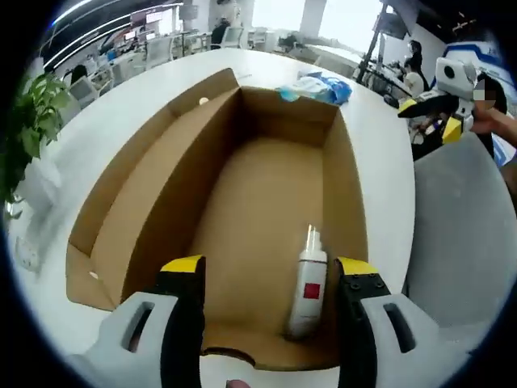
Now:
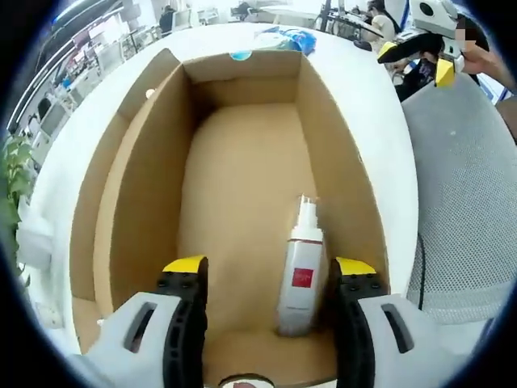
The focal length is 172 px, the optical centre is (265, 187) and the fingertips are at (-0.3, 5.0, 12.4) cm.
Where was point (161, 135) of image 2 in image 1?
[207, 144]
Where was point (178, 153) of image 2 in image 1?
[215, 164]
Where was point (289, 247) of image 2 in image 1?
[299, 266]
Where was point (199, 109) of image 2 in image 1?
[241, 130]
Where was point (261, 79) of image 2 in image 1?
[299, 121]
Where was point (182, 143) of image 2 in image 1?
[221, 156]
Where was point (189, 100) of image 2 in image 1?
[236, 120]
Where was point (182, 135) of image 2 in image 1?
[223, 149]
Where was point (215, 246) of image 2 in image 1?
[230, 250]
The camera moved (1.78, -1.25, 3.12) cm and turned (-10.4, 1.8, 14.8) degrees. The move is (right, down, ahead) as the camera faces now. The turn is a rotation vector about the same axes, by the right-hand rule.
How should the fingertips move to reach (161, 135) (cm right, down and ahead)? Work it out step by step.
In image 1: (207, 144)
Lens distortion: too large to triangulate
Estimated depth: about 13.7 cm
Right of the camera: about -10.0 cm
Down from the camera: about -5.0 cm
Offset = (right, down, depth) - fingertips = (-10.0, -5.0, 13.7) - (-0.3, 5.0, 12.4) = (-9.7, -10.0, 1.3) cm
Between the fingers? no
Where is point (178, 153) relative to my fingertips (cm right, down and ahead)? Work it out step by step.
In image 1: (215, 164)
Lens distortion: too large to triangulate
Estimated depth: about 17.4 cm
Right of the camera: about -9.8 cm
Down from the camera: about -3.8 cm
Offset = (right, down, depth) - fingertips = (-9.8, -3.8, 17.4) - (-0.3, 5.0, 12.4) = (-9.5, -8.8, 5.0) cm
Between the fingers? no
